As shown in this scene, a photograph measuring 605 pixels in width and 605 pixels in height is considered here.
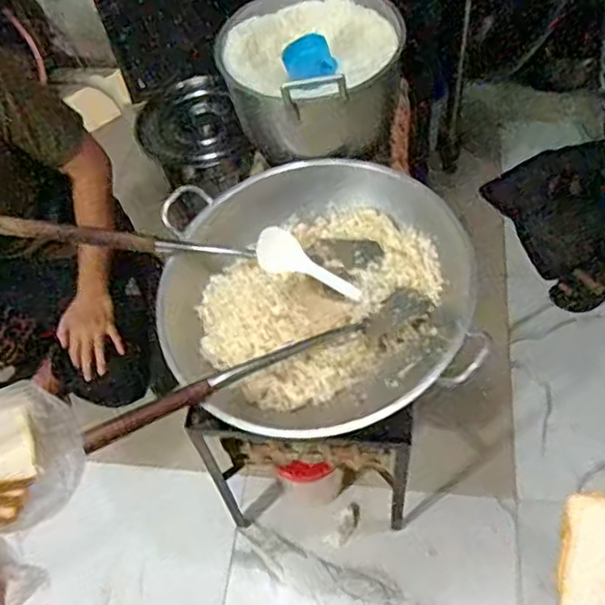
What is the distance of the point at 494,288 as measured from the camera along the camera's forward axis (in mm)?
1853

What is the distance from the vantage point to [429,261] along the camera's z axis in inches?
41.69

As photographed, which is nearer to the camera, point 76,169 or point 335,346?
point 335,346

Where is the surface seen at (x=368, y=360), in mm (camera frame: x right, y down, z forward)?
(101, 88, 1031)

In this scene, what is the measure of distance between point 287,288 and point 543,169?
1190 millimetres

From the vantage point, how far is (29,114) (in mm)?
1213

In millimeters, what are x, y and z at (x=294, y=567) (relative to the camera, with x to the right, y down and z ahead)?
(-17, 572, 1466)

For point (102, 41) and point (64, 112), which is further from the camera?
point (102, 41)

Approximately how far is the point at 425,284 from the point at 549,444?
2.456ft

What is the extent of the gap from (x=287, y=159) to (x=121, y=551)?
91.6cm

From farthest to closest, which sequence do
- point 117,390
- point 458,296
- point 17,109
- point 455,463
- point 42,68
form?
point 42,68 > point 455,463 > point 117,390 > point 17,109 > point 458,296

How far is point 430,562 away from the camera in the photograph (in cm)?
145.3

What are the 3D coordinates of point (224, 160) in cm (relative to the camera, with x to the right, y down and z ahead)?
(-21.4, -39.2, 186.4)

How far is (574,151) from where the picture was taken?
191.7 centimetres

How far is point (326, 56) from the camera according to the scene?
3.581ft

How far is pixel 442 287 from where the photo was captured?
1.034 meters

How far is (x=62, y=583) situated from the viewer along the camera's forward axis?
4.677 ft

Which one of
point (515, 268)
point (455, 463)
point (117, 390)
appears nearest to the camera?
point (117, 390)

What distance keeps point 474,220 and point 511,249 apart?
132mm

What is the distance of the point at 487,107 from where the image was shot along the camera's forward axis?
77.10 inches

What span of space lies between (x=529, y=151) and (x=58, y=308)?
1410mm

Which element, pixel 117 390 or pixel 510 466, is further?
pixel 510 466

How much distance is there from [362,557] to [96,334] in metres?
0.730
